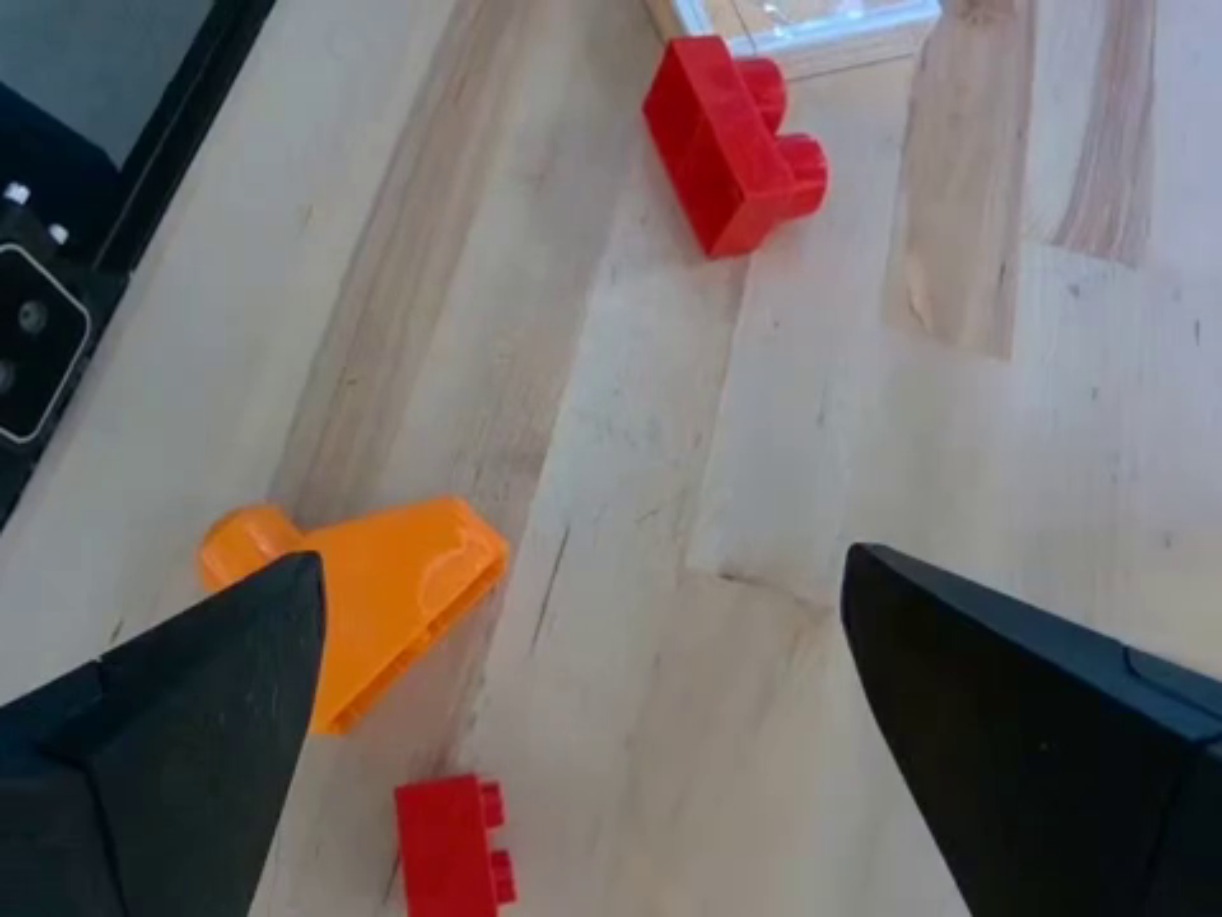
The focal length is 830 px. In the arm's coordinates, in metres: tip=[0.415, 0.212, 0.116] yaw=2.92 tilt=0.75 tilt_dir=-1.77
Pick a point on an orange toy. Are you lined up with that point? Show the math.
Orange toy: pixel (413, 559)
Spot straight below the gripper: (575, 697)
Gap right in the picture ~ -0.040 m
Gap up in the picture ~ 0.030 m
Picture right, in the arm's axes = (cos(yaw), sin(yaw)) = (cos(2.92), sin(2.92)) = (-0.976, 0.220)
Picture up, in the arm's axes = (-sin(yaw), cos(yaw)) = (-0.220, -0.976)
Move = gap right * picture right + gap up * picture up = -0.040 * (-0.976, 0.220) + 0.030 * (-0.220, -0.976) = (0.032, -0.038) m
Goal = tip + move = (0.415, 0.212) + (0.032, -0.038) = (0.447, 0.174) m
Length of the move = sqrt(0.032**2 + (-0.038)**2) = 0.050 m
Lined up (within 0.02 m)? 0.050 >= 0.02, so no
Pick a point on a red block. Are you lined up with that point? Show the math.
Red block: pixel (747, 174)
Spot straight below the gripper: (575, 697)
Gap right in the picture ~ 0.054 m
Gap up in the picture ~ 0.146 m
Picture right, in the arm's axes = (cos(yaw), sin(yaw)) = (cos(2.92), sin(2.92)) = (-0.976, 0.220)
Picture up, in the arm's axes = (-sin(yaw), cos(yaw)) = (-0.220, -0.976)
Move = gap right * picture right + gap up * picture up = 0.054 * (-0.976, 0.220) + 0.146 * (-0.220, -0.976) = (-0.085, -0.131) m
Goal = tip + move = (0.415, 0.212) + (-0.085, -0.131) = (0.330, 0.081) m
Length of the move = sqrt((-0.085)**2 + (-0.131)**2) = 0.156 m
Lined up (within 0.02 m)? 0.156 >= 0.02, so no
